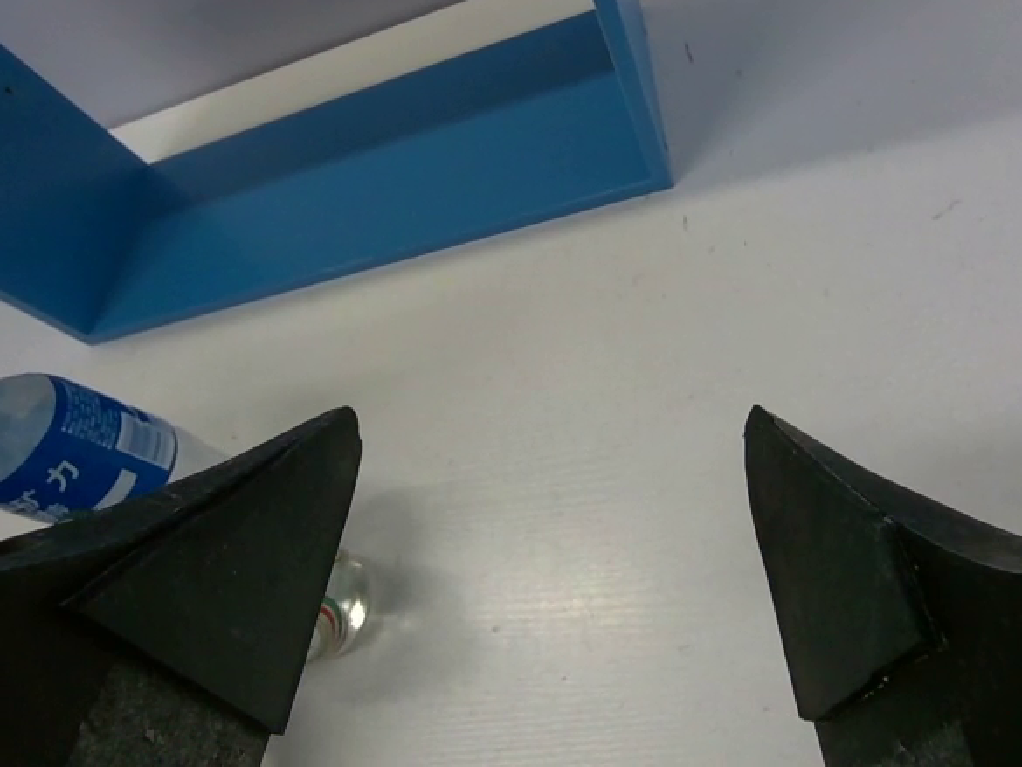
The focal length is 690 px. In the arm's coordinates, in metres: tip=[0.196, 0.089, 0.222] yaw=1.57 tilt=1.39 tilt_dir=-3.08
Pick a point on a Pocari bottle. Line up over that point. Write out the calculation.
Pocari bottle: pixel (79, 451)
Where the gripper would land: (713, 591)
Gap right in the image ≈ -0.260 m
Gap up in the image ≈ 0.050 m
Image right, in the arm's axes = (cos(yaw), sin(yaw)) = (cos(1.57), sin(1.57)) = (0.001, 1.000)
Image up, in the arm's axes = (-sin(yaw), cos(yaw)) = (-1.000, 0.001)
Move = gap right × image right + gap up × image up = -0.260 × (0.001, 1.000) + 0.050 × (-1.000, 0.001) = (-0.050, -0.260) m
Target = tip + move = (0.196, 0.089) + (-0.050, -0.260) = (0.146, -0.171) m
Distance to move = √((-0.050)² + (-0.260)²) = 0.265 m
Already lined up (within 0.02 m)? 0.265 ≥ 0.02, so no
